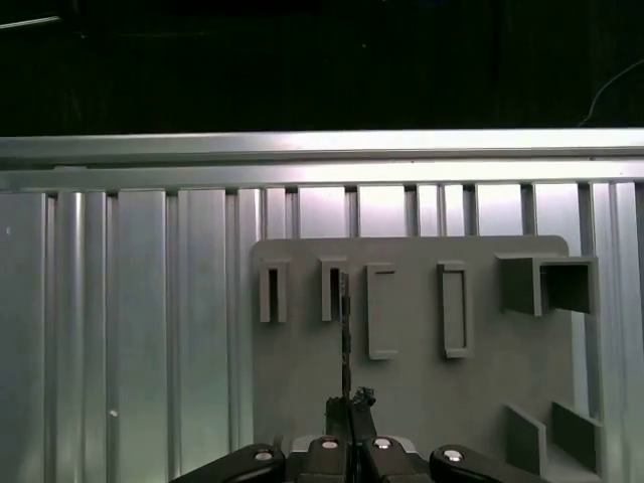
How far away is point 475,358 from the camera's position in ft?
0.836

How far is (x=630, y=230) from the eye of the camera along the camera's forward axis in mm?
268

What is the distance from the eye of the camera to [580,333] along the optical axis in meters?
0.264

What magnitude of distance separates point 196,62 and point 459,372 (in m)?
1.044

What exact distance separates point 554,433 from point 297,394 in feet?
0.541

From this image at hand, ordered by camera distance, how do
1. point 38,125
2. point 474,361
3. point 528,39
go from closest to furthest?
point 474,361
point 38,125
point 528,39

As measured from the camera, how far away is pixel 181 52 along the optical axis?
103.3 centimetres

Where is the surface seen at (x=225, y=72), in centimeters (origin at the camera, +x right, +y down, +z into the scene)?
(-24.7, -45.4, 103.4)

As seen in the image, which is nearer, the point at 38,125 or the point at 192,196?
the point at 192,196

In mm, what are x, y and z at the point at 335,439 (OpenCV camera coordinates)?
(5, 58, 120)

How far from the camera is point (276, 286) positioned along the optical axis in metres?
0.238

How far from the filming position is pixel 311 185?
26.6cm

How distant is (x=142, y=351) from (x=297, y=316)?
103 mm

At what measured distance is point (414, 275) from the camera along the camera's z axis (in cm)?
25.6

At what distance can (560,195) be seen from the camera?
267 mm

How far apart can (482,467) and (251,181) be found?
0.208 meters

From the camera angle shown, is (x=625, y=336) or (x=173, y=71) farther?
(x=173, y=71)

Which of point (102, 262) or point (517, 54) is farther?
point (517, 54)

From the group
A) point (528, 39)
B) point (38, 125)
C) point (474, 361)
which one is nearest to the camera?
point (474, 361)

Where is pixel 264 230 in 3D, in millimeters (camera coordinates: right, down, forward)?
(-37, -11, 262)

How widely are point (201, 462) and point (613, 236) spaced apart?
313mm

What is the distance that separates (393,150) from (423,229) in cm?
5.6

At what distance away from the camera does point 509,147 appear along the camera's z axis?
0.267m
